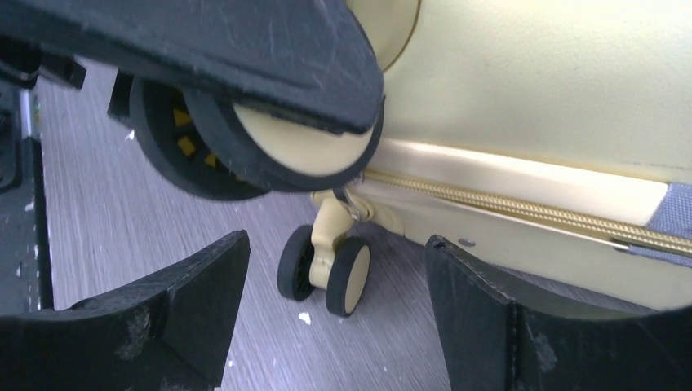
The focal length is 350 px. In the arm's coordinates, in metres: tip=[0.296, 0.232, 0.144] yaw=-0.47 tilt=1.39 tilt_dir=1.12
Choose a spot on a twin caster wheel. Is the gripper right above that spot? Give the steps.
Twin caster wheel: pixel (332, 269)
Spot straight below the gripper: (334, 242)
Error right in the picture ~ -0.011 m
Error up in the picture ~ 0.015 m (measured in the arm's xy plane; from this camera angle, the point appears below the landing spot)
Picture right, in the arm's axes = (cos(yaw), sin(yaw)) = (cos(-0.47), sin(-0.47)) = (0.892, -0.453)
Picture up, in the arm's axes = (-sin(yaw), cos(yaw)) = (0.453, 0.892)
Move = error right * picture right + error up * picture up = -0.011 * (0.892, -0.453) + 0.015 * (0.453, 0.892) = (-0.003, 0.018) m
Goal = tip + move = (0.296, 0.232) + (-0.003, 0.018) = (0.293, 0.250) m
Distance to move = sqrt((-0.003)**2 + 0.018**2) = 0.018 m
Lined up (within 0.02 m)? 0.018 < 0.02, so yes
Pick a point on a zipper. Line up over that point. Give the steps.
Zipper: pixel (626, 234)
Spot straight below the gripper: (334, 242)
Error right in the picture ~ 0.104 m
Error up in the picture ~ -0.010 m (measured in the arm's xy plane; from this camera angle, the point appears above the landing spot)
Picture right, in the arm's axes = (cos(yaw), sin(yaw)) = (cos(-0.47), sin(-0.47)) = (0.892, -0.453)
Picture up, in the arm's axes = (-sin(yaw), cos(yaw)) = (0.453, 0.892)
Move = error right * picture right + error up * picture up = 0.104 * (0.892, -0.453) + (-0.010) * (0.453, 0.892) = (0.088, -0.056) m
Goal = tip + move = (0.296, 0.232) + (0.088, -0.056) = (0.384, 0.176) m
Distance to move = sqrt(0.088**2 + (-0.056)**2) = 0.104 m
Lined up before moving (within 0.02 m)? 0.104 >= 0.02, so no
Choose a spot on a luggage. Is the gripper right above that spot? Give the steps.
Luggage: pixel (530, 164)
Spot straight below the gripper: (334, 242)
Error right in the picture ~ 0.071 m
Error up in the picture ~ 0.012 m
Picture right, in the arm's axes = (cos(yaw), sin(yaw)) = (cos(-0.47), sin(-0.47)) = (0.892, -0.453)
Picture up, in the arm's axes = (-sin(yaw), cos(yaw)) = (0.453, 0.892)
Move = error right * picture right + error up * picture up = 0.071 * (0.892, -0.453) + 0.012 * (0.453, 0.892) = (0.069, -0.021) m
Goal = tip + move = (0.296, 0.232) + (0.069, -0.021) = (0.365, 0.211) m
Distance to move = sqrt(0.069**2 + (-0.021)**2) = 0.072 m
Lined up (within 0.02 m)? 0.072 >= 0.02, so no
